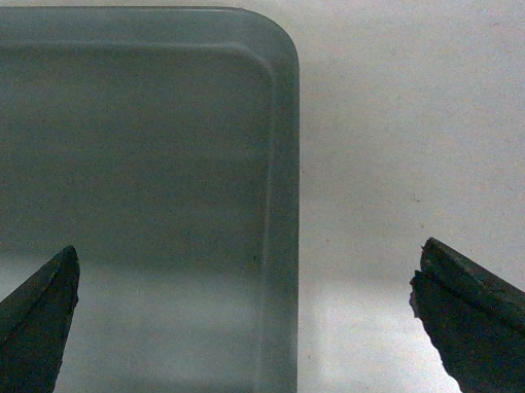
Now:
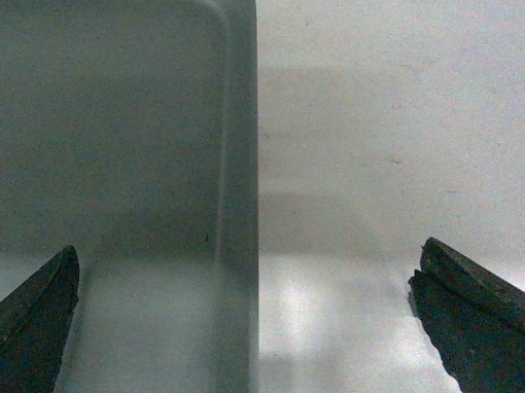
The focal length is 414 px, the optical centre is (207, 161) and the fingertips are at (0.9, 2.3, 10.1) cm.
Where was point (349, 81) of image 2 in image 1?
[376, 128]
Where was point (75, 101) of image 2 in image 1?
[133, 132]
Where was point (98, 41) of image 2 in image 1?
[159, 86]
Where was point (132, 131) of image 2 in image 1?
[182, 159]
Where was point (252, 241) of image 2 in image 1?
[293, 253]
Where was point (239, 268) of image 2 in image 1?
[283, 278]
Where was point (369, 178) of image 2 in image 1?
[392, 213]
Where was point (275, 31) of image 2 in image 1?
[313, 82]
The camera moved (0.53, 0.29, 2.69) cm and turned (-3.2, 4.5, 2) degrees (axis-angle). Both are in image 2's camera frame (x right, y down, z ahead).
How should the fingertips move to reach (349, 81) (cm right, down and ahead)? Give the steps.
In image 1: (376, 128)
Lens distortion: small
With the camera's turn undone = (376, 128) rotated by (3.2, -4.5, -2) degrees = (338, 101)
Parallax in y = 101 - 81 = 20 px
Pixels from centre = 101 - 161 = -60 px
Depth = (focal length · move down - pixels from centre · move ahead) / parallax = (414 · 0.29 - (-60) · 2.69) / 20 = (120.06 - (-161.4)) / 20 = 281.46 / 20 = 14.1 cm
Right of the camera = (x - centre x) · depth / focal length = (349 - 207) · 14.1 / 414 = 4.8 cm
Down from the camera = (y - centre y) · depth / focal length = (81 - 161) · 14.1 / 414 = -2.7 cm
Offset = (right, down, depth) - fingertips = (4.8, -2.7, 14.1) - (0.9, 2.3, 10.1) = (3.9, -5.0, 4.0) cm
Between the fingers? no
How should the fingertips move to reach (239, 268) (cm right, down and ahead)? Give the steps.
In image 1: (283, 278)
Lens distortion: small, but the point shifts too little to triangulate reliably
Estimated depth ≈ 10.1 cm
Right of the camera = (x - centre x) · depth / focal length = (239 - 207) · 10.1 / 414 = 0.8 cm
Down from the camera = (y - centre y) · depth / focal length = (268 - 161) · 10.1 / 414 = 2.6 cm
Offset = (right, down, depth) - fingertips = (0.8, 2.6, 10.1) - (0.9, 2.3, 10.1) = (-0.1, 0.3, 0.0) cm
Between the fingers? yes
